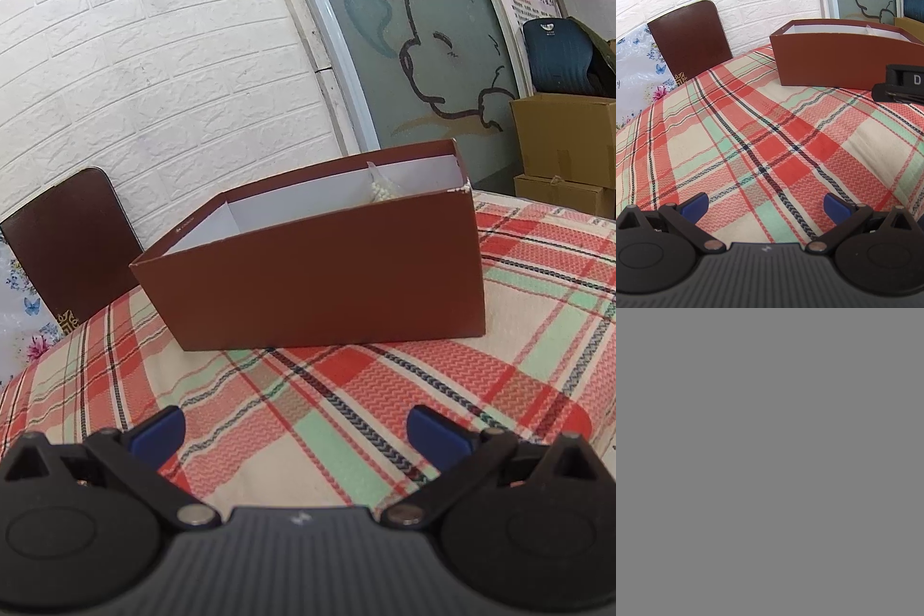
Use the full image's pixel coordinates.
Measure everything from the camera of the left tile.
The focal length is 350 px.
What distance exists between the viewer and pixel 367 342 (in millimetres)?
250

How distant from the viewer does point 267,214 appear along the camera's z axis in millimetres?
408

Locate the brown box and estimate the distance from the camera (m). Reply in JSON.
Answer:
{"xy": [320, 280], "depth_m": 0.227}

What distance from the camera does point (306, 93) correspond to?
2.110 ft

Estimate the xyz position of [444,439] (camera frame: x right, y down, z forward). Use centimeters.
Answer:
(4.3, 4.0, 9.9)

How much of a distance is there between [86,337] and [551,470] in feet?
1.777

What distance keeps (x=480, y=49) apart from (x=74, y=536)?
4.434 feet

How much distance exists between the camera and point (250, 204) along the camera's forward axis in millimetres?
407

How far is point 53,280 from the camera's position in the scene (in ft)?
1.567

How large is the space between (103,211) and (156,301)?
1.055 ft

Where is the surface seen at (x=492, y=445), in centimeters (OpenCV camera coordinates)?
(4.7, 3.4, 7.7)

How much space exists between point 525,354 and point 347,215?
135 millimetres

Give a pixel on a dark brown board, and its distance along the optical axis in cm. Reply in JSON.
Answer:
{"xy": [68, 237], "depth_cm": 47.7}

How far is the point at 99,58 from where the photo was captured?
418mm

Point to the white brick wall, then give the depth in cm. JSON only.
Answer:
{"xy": [150, 95], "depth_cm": 49.3}

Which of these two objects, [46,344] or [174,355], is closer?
[174,355]

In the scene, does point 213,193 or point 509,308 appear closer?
point 509,308

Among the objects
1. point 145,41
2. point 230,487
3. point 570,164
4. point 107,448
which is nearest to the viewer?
point 107,448

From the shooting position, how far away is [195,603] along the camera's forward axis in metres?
0.033

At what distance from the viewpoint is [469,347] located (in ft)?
0.687
